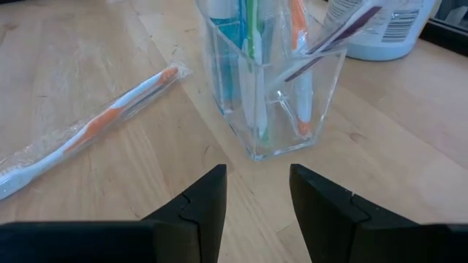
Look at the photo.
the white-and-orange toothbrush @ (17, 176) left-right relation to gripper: left
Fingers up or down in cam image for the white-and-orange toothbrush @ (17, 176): down
